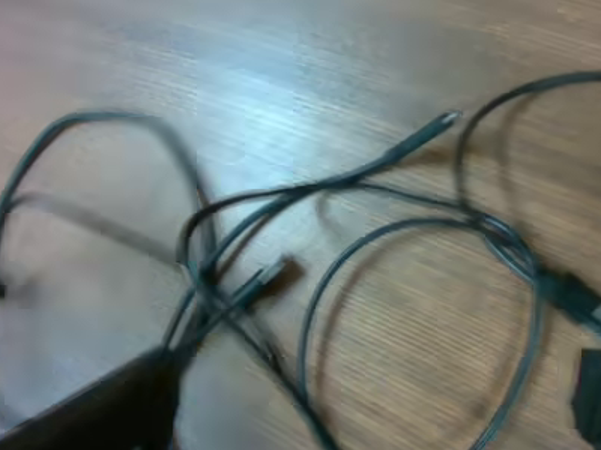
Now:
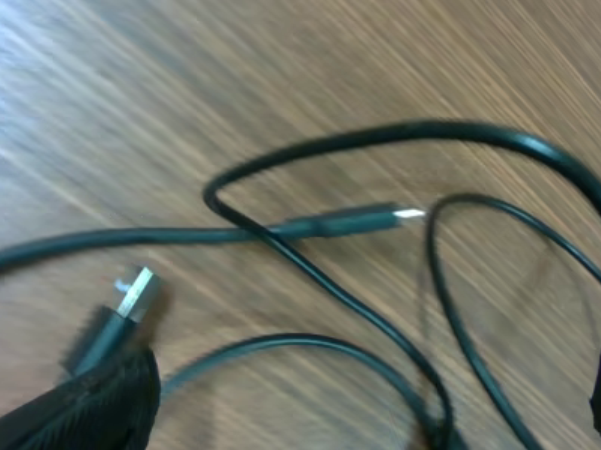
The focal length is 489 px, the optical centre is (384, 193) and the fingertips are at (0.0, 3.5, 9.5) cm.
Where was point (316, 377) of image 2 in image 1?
[438, 248]
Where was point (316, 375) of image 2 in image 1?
[437, 247]
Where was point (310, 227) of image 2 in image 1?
[395, 152]
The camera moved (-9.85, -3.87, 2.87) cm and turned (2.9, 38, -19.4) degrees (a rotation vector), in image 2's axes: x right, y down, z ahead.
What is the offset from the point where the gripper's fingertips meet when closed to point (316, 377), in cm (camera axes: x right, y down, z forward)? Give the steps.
Match in image 1: (438, 248)
Lens distortion: small
With the camera's turn undone = (438, 248) rotated by (-2.9, -38, 19.4) degrees = (55, 240)
Disparity in x = 55 - 316 = -261 px
Pixels from centre = 55 - 384 = -329 px
Depth = (focal length * move right - pixels from centre * move ahead) / disparity = (489 * (-9.85) - (-329) * 2.87) / (-261) = (-4816.65 - (-944.23)) / (-261) = -3872.42 / (-261) = 14.8 cm
Right of the camera = (x - centre x) * depth / focal length = (316 - 384) * 14.8 / 489 = -2.1 cm
Down from the camera = (y - centre y) * depth / focal length = (377 - 193) * 14.8 / 489 = 5.6 cm
Offset = (right, down, depth) - fingertips = (-2.1, 5.6, 14.8) - (0.0, 3.5, 9.5) = (-2.1, 2.1, 5.3) cm
Would closing now pinch that exact spot? no
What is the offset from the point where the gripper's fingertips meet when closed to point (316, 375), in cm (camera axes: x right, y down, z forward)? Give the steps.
Match in image 1: (437, 247)
Lens distortion: small
With the camera's turn undone = (437, 247) rotated by (-2.9, -38, 19.4) degrees = (54, 239)
Disparity in x = 54 - 316 = -262 px
Pixels from centre = 54 - 384 = -330 px
Depth = (focal length * move right - pixels from centre * move ahead) / disparity = (489 * (-9.85) - (-330) * 2.87) / (-262) = (-4816.65 - (-947.1)) / (-262) = -3869.55 / (-262) = 14.8 cm
Right of the camera = (x - centre x) * depth / focal length = (316 - 384) * 14.8 / 489 = -2.1 cm
Down from the camera = (y - centre y) * depth / focal length = (375 - 193) * 14.8 / 489 = 5.5 cm
Offset = (right, down, depth) - fingertips = (-2.1, 5.5, 14.8) - (0.0, 3.5, 9.5) = (-2.1, 2.0, 5.3) cm
Would closing now pinch that exact spot? no
